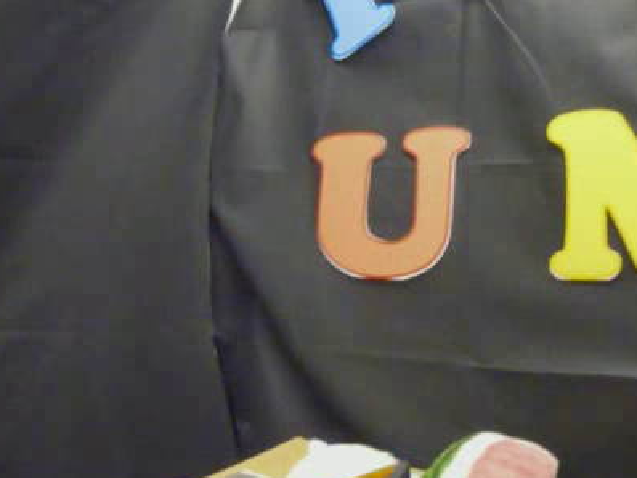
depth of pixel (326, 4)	117.4 centimeters
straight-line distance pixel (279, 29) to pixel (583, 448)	125.6 centimeters
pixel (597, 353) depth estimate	68.5 centimeters
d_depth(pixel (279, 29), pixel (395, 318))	31.3 centimeters
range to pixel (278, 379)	109.2 centimeters
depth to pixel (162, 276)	114.1 centimeters
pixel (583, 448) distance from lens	68.4 centimeters
